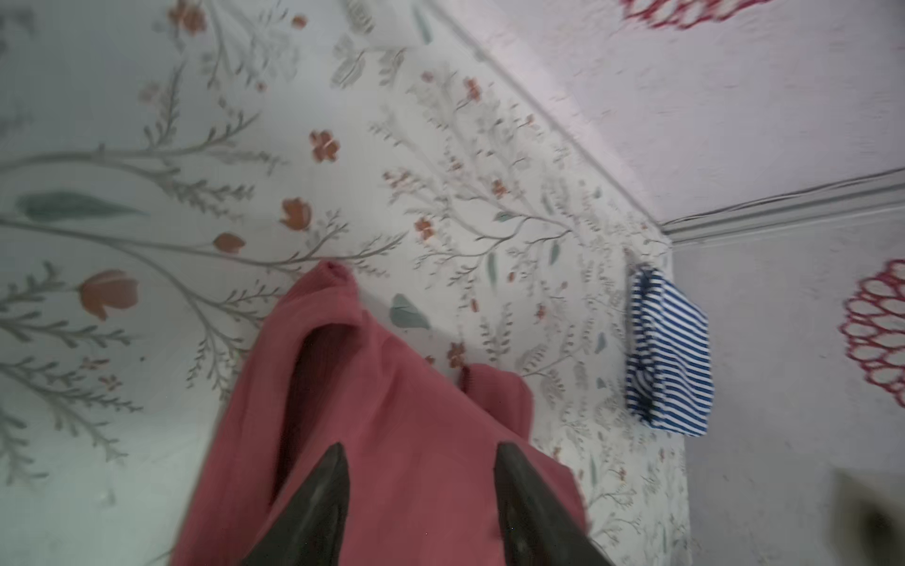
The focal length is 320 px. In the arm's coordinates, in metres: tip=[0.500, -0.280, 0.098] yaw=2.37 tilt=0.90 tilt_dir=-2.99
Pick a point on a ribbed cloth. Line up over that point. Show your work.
Ribbed cloth: at (670, 382)
Where the gripper would land: (346, 430)
Offset right in the picture ≈ 0.401 m
Offset up in the picture ≈ -0.003 m
Picture right, in the arm's axes = (cos(yaw), sin(yaw)) = (cos(2.37), sin(2.37)) = (-0.717, 0.697)
Picture up, in the arm's axes = (-sin(yaw), cos(yaw)) = (-0.697, -0.717)
Move = offset right × picture right + offset up × picture up = 0.401 × (-0.717, 0.697) + (-0.003) × (-0.697, -0.717) = (-0.285, 0.282) m
New position = tip + move = (0.500, -0.280) + (-0.285, 0.282) = (0.215, 0.002) m
Length of the move = √((-0.285)² + 0.282²) = 0.401 m
Lined up before moving (within 0.02 m)? 0.401 ≥ 0.02, so no
